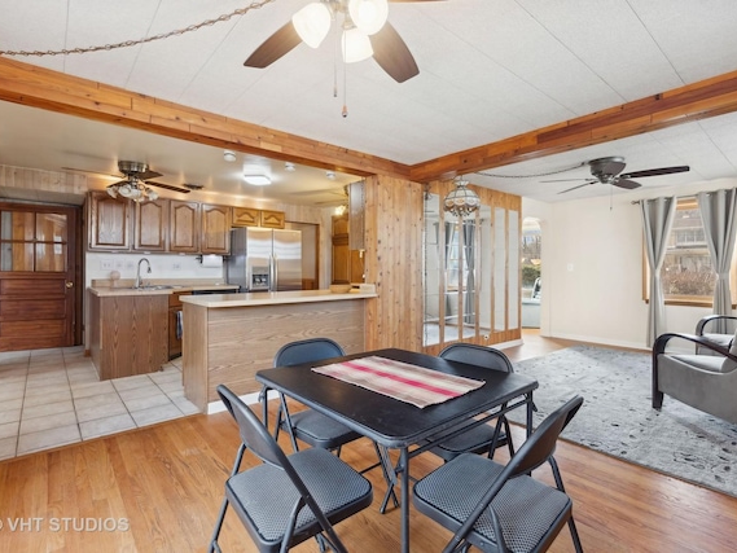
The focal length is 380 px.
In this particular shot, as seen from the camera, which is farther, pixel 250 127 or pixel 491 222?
pixel 491 222

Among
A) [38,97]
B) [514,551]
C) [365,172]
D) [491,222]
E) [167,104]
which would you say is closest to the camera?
[514,551]

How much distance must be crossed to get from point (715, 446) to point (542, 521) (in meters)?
2.40

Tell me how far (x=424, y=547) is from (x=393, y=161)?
3666 millimetres

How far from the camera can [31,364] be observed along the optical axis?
456cm

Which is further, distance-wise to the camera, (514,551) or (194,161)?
(194,161)

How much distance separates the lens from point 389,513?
6.22 ft

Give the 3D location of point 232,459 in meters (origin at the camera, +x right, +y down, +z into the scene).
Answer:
(-0.88, 1.18, 2.41)

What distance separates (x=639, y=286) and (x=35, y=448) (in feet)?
24.5

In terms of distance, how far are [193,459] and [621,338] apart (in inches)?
255

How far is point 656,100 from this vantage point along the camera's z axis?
2765 mm

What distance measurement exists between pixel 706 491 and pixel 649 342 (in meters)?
4.31

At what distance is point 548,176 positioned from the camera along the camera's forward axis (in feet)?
16.6

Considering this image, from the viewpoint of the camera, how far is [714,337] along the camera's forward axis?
12.6 feet

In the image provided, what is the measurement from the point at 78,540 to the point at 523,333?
284 inches

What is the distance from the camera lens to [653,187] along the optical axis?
18.7ft

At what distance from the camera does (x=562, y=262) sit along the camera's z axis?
22.8ft

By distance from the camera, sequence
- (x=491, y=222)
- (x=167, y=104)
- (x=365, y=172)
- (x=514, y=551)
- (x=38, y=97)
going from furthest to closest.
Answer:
(x=491, y=222), (x=365, y=172), (x=167, y=104), (x=38, y=97), (x=514, y=551)

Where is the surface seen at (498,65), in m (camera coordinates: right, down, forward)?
(0.79, -1.30, 2.33)

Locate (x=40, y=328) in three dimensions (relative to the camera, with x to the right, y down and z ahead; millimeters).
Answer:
(-4725, 744, 5297)

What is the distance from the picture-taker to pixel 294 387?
1.62 meters

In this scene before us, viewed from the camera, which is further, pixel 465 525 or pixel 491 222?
pixel 491 222

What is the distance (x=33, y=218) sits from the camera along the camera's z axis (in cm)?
524
